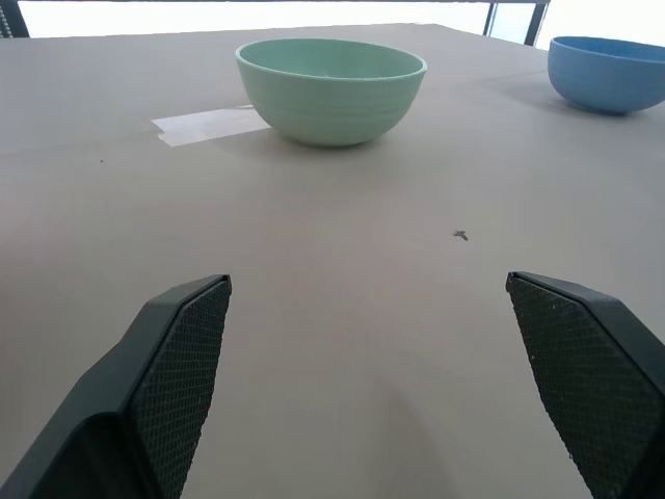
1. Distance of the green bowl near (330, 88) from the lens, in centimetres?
About 25 cm.
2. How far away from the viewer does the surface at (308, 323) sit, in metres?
That's 0.17 m.
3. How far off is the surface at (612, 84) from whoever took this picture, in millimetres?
Its depth is about 388 mm.
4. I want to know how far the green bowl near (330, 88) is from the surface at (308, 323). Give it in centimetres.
Close to 15 cm.
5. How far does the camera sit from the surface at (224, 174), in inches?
Depth: 11 in.
